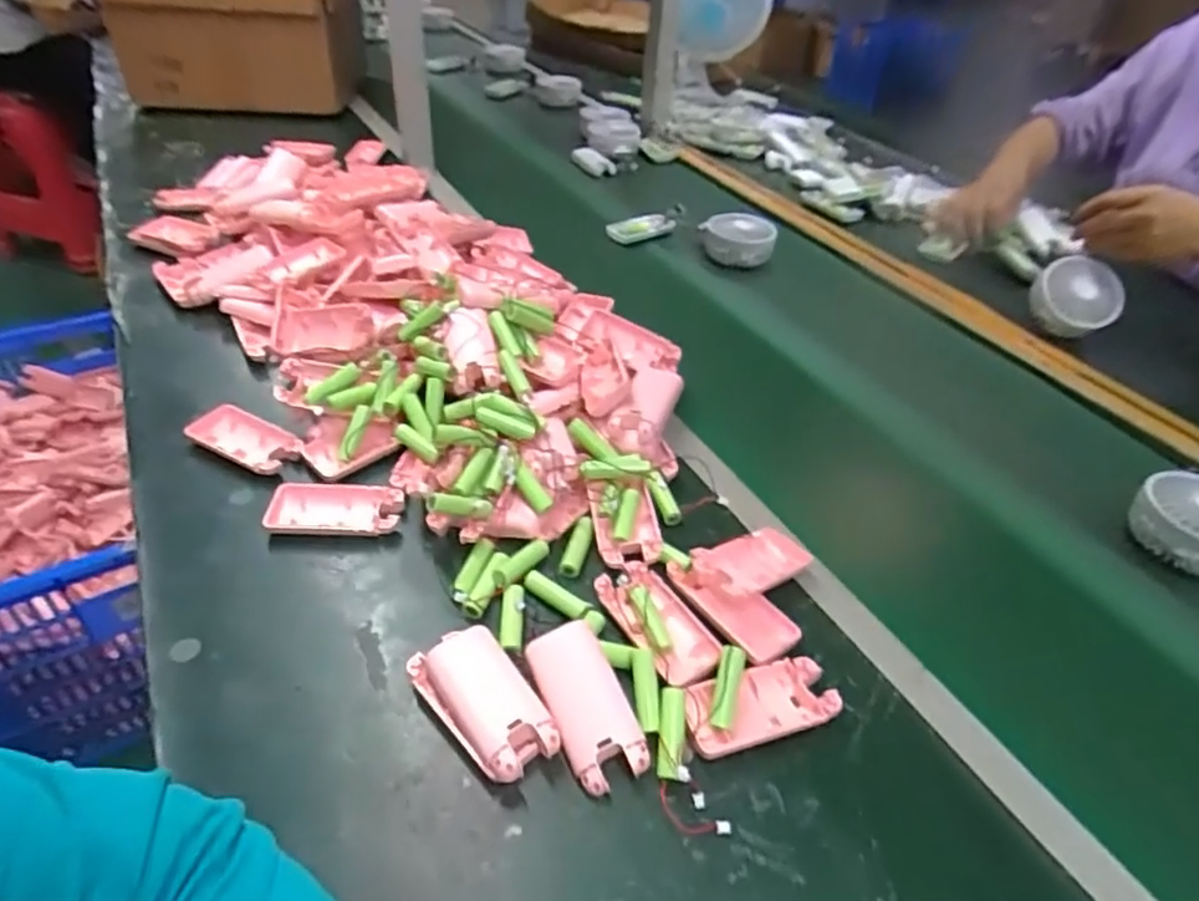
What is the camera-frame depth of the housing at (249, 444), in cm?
59.8
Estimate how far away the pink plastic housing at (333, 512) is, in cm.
55.0
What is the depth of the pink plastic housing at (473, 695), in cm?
43.0
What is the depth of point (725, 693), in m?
0.432
